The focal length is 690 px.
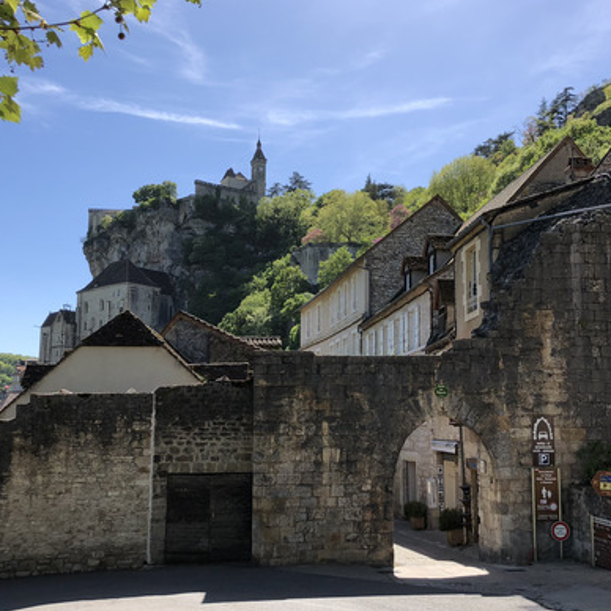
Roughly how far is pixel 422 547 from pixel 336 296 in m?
21.9

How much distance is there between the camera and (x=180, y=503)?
13.6m

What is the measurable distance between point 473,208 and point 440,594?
52.6 m

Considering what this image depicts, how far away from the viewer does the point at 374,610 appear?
9.01 meters

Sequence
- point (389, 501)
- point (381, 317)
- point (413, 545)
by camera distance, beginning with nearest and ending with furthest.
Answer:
point (389, 501) → point (413, 545) → point (381, 317)

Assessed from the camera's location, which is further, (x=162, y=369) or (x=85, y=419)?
(x=162, y=369)

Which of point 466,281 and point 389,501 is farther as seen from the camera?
point 466,281

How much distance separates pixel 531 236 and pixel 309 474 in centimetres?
727

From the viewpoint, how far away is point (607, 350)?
13504 millimetres

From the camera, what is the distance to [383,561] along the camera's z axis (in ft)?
41.9

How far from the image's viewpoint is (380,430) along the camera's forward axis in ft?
42.9

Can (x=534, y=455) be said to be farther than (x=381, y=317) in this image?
No

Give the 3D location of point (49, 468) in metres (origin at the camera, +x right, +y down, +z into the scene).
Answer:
(-4.82, 3.08, 13.18)

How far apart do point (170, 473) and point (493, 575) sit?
6412mm

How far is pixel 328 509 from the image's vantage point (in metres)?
12.9

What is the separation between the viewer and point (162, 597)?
10.4 metres

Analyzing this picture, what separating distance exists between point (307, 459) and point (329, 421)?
826 millimetres

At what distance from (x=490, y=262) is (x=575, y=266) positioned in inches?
109

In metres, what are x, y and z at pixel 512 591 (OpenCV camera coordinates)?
(3.26, 4.50, 10.59)

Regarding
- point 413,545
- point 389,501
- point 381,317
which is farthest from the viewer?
point 381,317

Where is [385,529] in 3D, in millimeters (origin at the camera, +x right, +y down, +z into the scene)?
(1496, 4222, 12806)

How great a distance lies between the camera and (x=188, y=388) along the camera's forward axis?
14.0 m

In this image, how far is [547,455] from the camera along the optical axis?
13130 mm
